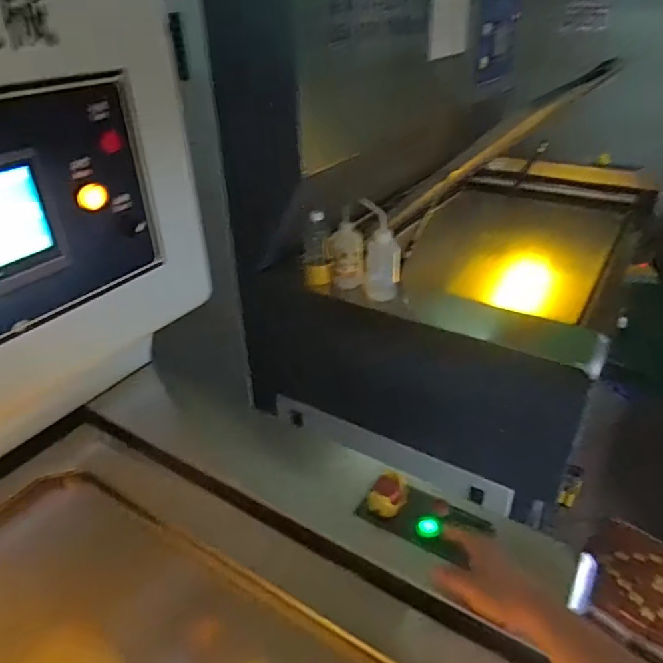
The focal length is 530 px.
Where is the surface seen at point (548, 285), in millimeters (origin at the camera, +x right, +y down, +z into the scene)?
(828, -174, 2015)

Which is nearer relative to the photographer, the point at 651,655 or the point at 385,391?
the point at 651,655

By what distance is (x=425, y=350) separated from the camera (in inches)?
55.73

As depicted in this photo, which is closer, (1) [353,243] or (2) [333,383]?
(1) [353,243]

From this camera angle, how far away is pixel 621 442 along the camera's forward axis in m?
1.901

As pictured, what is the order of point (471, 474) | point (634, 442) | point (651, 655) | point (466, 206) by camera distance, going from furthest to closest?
1. point (466, 206)
2. point (634, 442)
3. point (471, 474)
4. point (651, 655)

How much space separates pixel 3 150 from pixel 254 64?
0.863 meters

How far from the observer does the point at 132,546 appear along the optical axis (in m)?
0.962

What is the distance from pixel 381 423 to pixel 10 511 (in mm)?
984

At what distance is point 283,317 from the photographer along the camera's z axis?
162.0 cm

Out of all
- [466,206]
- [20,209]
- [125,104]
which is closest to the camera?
[20,209]

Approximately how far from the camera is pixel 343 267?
4.463 ft

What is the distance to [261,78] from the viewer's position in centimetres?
129.1

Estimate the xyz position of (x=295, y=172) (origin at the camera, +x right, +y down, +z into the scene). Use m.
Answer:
(-0.098, -0.427, 1.418)

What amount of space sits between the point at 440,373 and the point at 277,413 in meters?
0.569

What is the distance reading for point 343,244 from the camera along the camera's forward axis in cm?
134.3

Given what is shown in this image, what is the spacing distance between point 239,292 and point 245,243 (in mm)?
154

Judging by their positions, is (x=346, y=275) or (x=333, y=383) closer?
(x=346, y=275)

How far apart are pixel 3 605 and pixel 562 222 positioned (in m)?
1.982

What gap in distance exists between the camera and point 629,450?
1.910 m

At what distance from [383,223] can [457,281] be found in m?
0.975

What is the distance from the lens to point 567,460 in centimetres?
123.2

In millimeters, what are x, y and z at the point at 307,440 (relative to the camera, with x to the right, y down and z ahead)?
(-76, 349, 1690)
